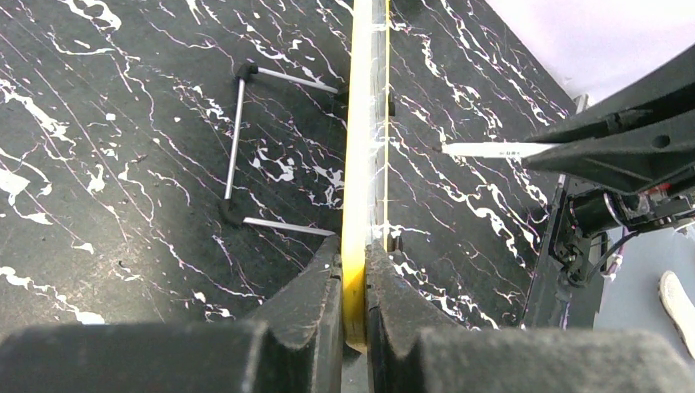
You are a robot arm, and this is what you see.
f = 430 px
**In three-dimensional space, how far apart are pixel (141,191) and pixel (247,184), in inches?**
Approx. 3.3 in

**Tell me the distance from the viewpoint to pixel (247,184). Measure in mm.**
Approx. 375 mm

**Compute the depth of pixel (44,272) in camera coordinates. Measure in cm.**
Approx. 28.0 cm

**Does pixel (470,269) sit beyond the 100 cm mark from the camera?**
No

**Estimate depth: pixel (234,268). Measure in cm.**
Approx. 34.5 cm

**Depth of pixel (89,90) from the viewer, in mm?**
Approx. 333 mm

